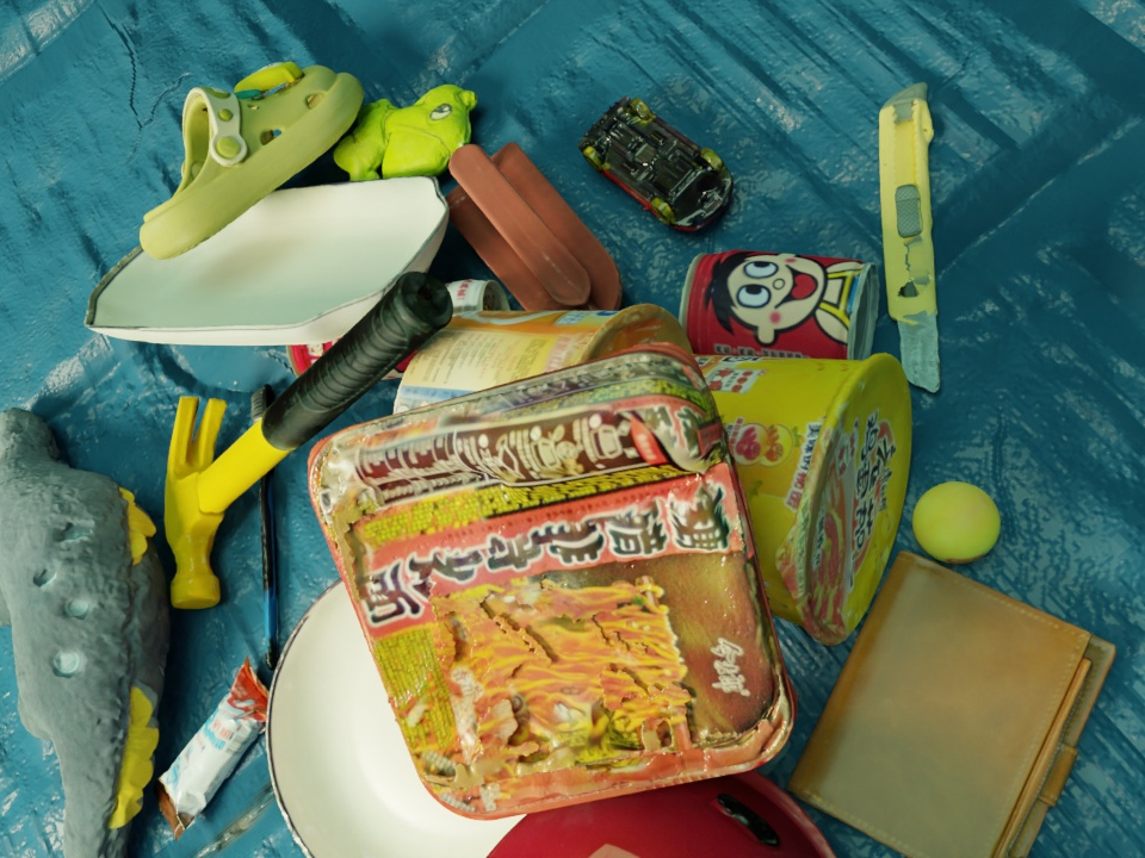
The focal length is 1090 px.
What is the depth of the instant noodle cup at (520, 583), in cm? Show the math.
Edge pixels: (507, 383), (621, 796)
Real size ≈ 17.8 cm
Apparent size = sqrt((621 - 507)^2 + (796 - 383)^2) = 428 px
Depth = focal length * real size / apparent size = 1090 * 17.8 / 428 = 45.3 cm
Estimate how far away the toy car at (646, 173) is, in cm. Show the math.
Edge pixels: (601, 116), (722, 212)
Real size ≈ 9.3 cm
Apparent size = sqrt((722 - 601)^2 + (212 - 116)^2) = 154 px
Depth = focal length * real size / apparent size = 1090 * 9.3 / 154 = 65.8 cm
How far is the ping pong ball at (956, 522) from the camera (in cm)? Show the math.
Edge pixels: (912, 522), (1001, 522)
Real size ≈ 4.4 cm
Apparent size = 1001 - 912 = 89 px
Depth = focal length * real size / apparent size = 1090 * 4.4 / 89 = 53.9 cm
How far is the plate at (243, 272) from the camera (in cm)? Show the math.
Edge pixels: (92, 291), (436, 254)
Real size ≈ 22.1 cm
Apparent size = sqrt((436 - 92)^2 + (291 - 254)^2) = 346 px
Depth = focal length * real size / apparent size = 1090 * 22.1 / 346 = 69.6 cm
